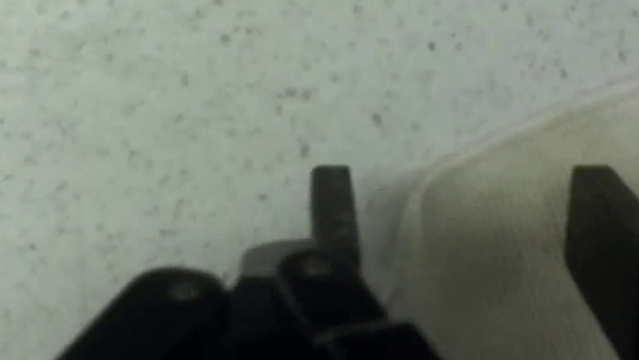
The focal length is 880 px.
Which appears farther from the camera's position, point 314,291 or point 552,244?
point 552,244

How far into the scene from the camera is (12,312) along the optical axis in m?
0.186

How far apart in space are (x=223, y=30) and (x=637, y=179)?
100mm

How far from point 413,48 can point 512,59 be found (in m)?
0.023

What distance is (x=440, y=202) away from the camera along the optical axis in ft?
0.649

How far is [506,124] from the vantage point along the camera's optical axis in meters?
0.199

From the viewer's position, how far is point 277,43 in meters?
0.187

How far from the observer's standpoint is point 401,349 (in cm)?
10.1

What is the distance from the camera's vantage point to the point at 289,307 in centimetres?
11.9

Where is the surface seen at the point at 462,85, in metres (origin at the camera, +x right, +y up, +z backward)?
(0.032, 0.021, -0.196)

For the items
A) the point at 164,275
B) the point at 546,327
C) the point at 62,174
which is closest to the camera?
the point at 164,275

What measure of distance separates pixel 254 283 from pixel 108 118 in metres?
0.068

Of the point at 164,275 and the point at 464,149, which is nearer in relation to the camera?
the point at 164,275

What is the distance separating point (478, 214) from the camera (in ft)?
0.654

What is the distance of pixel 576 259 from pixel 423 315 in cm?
4.1

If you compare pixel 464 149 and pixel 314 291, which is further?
pixel 464 149

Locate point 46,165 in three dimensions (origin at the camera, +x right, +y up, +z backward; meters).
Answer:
(-0.057, 0.003, -0.183)

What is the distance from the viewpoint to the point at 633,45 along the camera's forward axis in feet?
0.662

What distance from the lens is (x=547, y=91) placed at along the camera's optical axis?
199mm

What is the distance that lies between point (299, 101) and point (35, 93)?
0.055 m

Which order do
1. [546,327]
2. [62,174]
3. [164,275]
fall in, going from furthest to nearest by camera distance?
1. [546,327]
2. [62,174]
3. [164,275]

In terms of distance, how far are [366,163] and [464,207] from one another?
2.4 cm

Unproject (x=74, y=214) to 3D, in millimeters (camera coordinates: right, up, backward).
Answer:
(-52, -7, -185)
